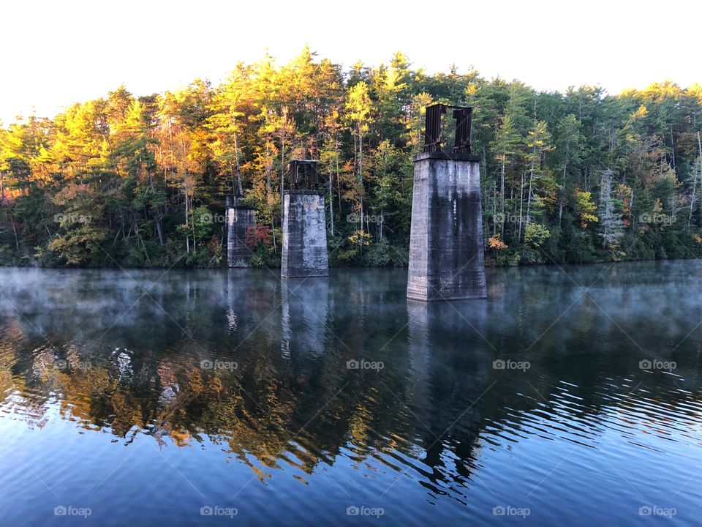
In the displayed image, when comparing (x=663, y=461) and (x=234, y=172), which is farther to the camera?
(x=234, y=172)

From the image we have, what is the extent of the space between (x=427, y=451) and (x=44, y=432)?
1062cm

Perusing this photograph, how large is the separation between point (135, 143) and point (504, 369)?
55532 millimetres

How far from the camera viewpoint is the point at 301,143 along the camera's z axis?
192 feet

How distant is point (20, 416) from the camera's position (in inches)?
563

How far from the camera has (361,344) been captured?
2233 cm

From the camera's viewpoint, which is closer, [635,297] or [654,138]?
[635,297]

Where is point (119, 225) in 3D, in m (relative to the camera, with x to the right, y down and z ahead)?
(-30.93, -5.13, 62.34)

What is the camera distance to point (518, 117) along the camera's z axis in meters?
61.7

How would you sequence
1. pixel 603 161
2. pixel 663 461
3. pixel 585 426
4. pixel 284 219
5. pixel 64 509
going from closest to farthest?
1. pixel 64 509
2. pixel 663 461
3. pixel 585 426
4. pixel 284 219
5. pixel 603 161

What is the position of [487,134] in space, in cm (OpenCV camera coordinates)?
(1848, -1749, 6322)

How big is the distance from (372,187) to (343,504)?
55.5m

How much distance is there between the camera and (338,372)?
59.9ft

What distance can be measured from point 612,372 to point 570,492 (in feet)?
32.9

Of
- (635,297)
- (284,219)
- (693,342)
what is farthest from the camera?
(284,219)

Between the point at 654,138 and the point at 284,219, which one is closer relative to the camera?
the point at 284,219

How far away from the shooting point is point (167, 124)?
2630 inches

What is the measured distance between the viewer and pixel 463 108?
31953 mm

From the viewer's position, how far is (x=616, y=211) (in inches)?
2771

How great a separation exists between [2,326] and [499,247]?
167ft

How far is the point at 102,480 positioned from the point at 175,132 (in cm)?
6213

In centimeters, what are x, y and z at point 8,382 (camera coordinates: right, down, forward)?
(-1277, 443, 1739)

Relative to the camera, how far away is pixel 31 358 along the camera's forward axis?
2036 centimetres
